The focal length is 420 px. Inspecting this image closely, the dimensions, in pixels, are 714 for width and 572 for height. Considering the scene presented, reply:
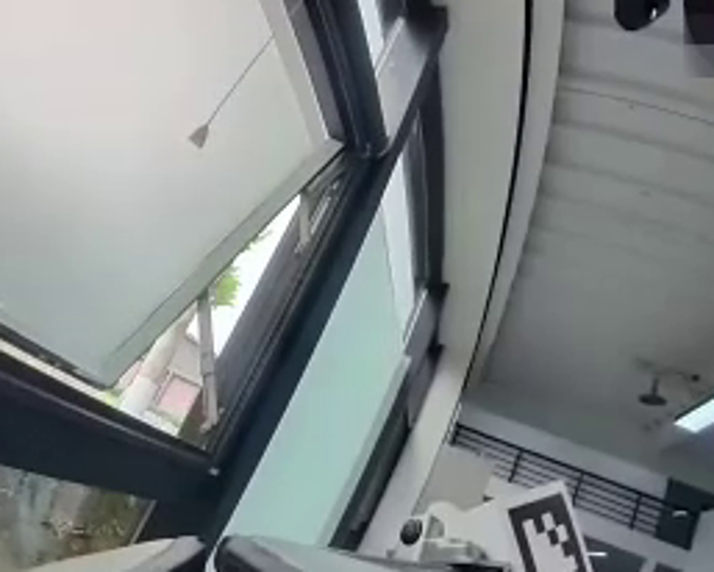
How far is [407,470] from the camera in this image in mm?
3143

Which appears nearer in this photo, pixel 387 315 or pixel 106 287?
pixel 106 287

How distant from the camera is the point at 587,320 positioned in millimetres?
3024

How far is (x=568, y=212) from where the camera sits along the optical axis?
2.33 metres

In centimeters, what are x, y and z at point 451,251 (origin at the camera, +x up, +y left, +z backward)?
(20.2, -54.6, -253.9)

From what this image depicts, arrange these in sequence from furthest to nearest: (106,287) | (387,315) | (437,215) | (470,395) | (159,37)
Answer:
(470,395), (437,215), (387,315), (106,287), (159,37)

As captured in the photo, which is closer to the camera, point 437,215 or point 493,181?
point 493,181

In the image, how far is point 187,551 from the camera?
82mm

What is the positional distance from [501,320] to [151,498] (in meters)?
3.25

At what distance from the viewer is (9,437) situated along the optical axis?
28.3 cm

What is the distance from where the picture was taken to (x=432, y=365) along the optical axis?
359.8cm

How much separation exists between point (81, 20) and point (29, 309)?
18.79 inches

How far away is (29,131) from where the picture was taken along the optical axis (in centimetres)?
46.1

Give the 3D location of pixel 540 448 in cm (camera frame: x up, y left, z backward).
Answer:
(-171.0, -210.0, -455.9)

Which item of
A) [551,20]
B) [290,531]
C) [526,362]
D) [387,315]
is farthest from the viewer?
[526,362]

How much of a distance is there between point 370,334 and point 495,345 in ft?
7.94

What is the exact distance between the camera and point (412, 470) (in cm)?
314.2

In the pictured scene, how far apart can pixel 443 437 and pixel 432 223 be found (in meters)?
1.80

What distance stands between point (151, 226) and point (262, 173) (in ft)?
0.93

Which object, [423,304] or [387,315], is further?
[423,304]

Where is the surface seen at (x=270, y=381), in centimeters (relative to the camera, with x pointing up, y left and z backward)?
(-17.7, 15.3, -75.0)

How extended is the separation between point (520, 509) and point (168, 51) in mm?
729

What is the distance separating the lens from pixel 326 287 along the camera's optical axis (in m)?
0.85
